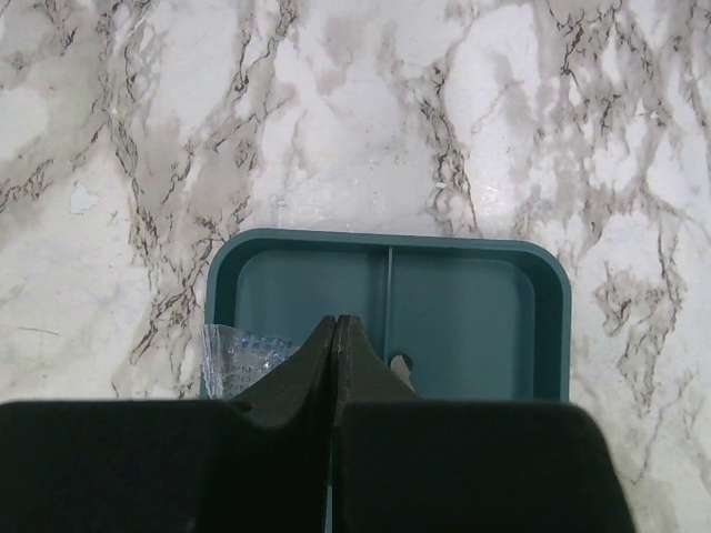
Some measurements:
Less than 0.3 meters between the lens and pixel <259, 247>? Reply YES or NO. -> YES
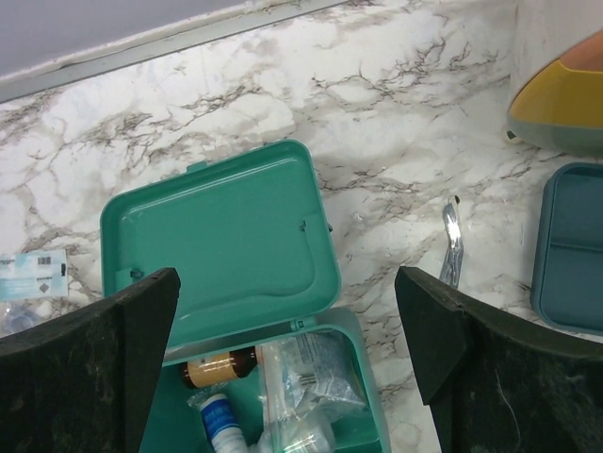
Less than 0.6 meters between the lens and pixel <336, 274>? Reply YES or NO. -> YES
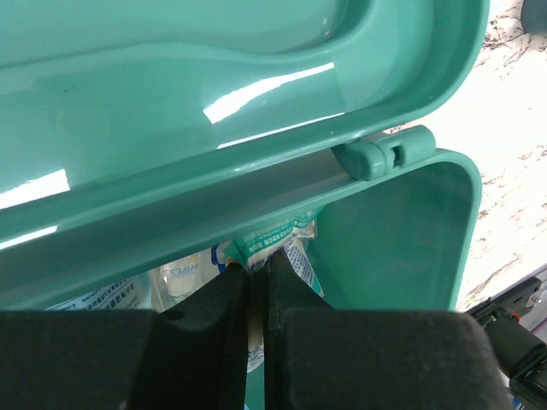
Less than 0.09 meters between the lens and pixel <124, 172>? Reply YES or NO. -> YES
